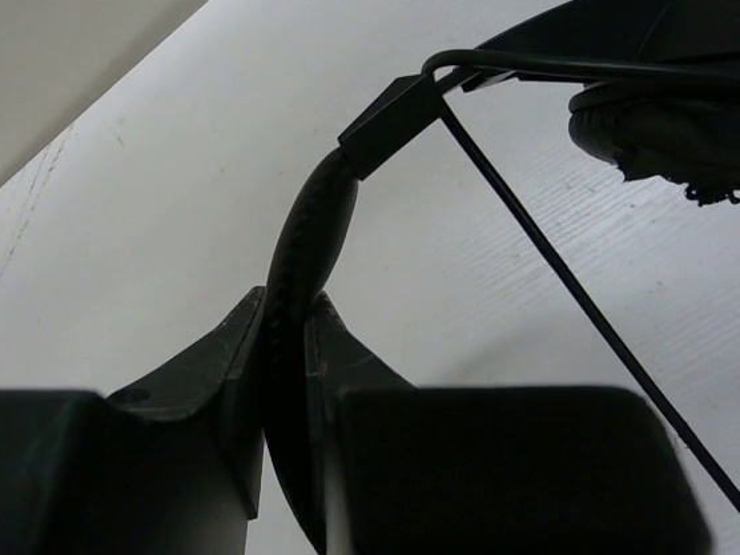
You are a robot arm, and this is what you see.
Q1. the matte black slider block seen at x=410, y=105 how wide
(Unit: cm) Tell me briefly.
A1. Approximately 1.3 centimeters.

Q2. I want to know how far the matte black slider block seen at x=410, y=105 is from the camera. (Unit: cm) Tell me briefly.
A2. The matte black slider block seen at x=410, y=105 sits about 11.9 centimeters away.

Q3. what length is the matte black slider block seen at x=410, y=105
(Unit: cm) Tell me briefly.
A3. 2.6 centimeters or so.

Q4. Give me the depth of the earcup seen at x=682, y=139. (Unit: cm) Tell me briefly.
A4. Close to 10.6 centimeters.

